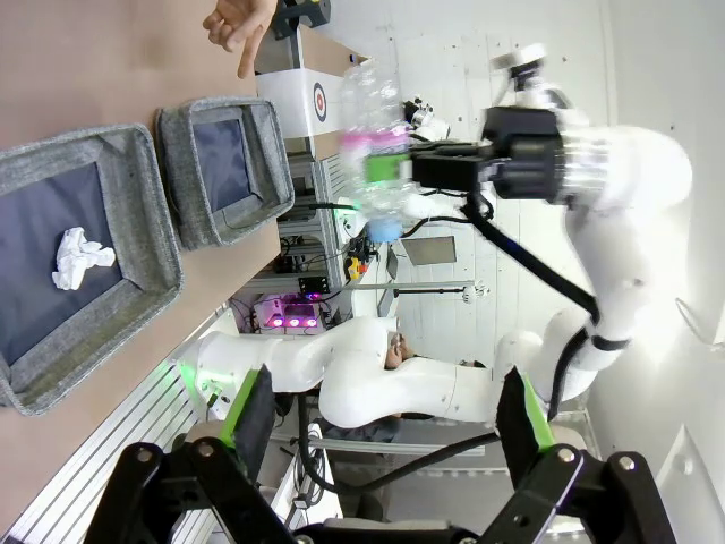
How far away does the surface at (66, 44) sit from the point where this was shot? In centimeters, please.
around 33 centimeters
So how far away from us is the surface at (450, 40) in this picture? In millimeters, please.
around 2763 millimeters
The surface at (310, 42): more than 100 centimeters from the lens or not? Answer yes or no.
yes
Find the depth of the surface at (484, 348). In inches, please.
around 141 inches
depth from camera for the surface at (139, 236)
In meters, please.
around 0.47 meters
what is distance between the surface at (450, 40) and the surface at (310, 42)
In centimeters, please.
around 165 centimeters
